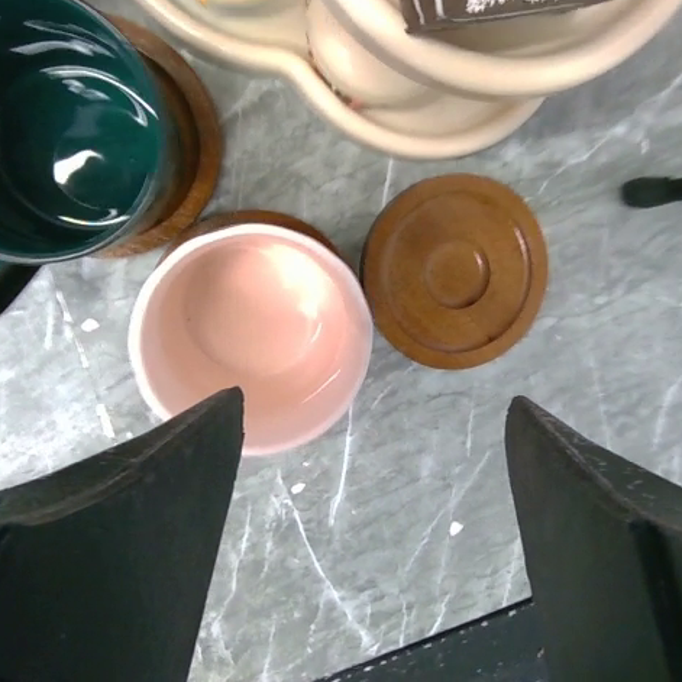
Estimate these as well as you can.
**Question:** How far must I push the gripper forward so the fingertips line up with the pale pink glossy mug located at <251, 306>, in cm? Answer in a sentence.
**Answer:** The axial distance from the jaws to the pale pink glossy mug located at <251, 306> is 11.4 cm.

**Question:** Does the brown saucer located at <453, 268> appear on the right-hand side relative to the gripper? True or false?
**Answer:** true

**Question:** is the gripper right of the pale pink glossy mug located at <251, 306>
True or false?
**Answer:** true

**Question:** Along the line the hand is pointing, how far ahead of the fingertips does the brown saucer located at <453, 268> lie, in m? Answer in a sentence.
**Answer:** The forward distance from the fingertips along the approach axis to the brown saucer located at <453, 268> is 0.153 m.

